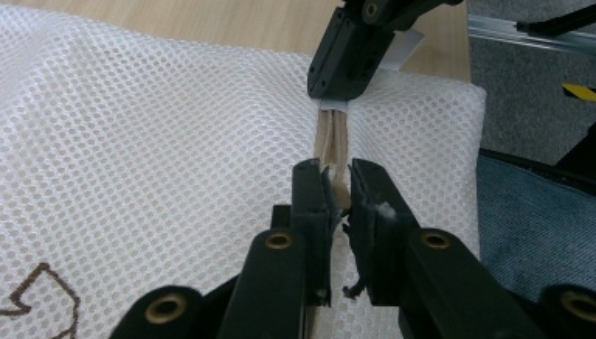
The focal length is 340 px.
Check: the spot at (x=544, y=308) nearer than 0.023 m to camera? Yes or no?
No
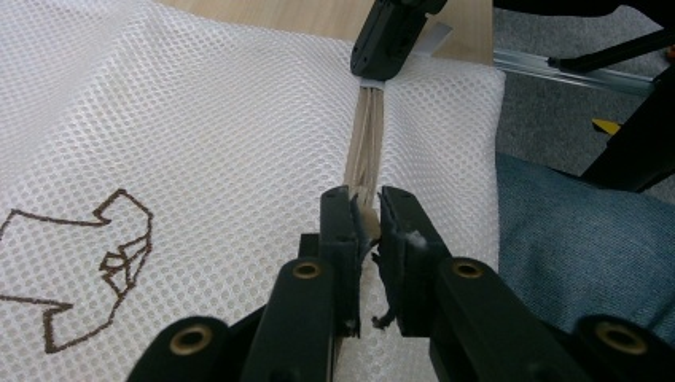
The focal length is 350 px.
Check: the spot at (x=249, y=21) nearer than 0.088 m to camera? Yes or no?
No
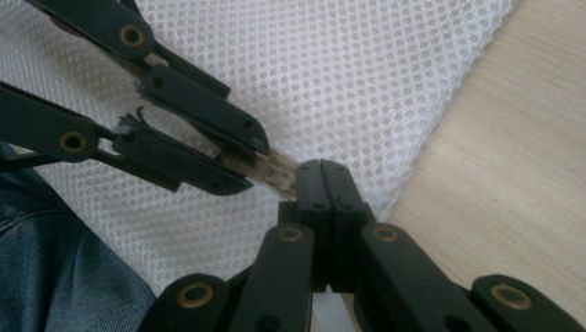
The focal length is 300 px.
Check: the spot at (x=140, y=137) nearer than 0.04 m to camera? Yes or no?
No
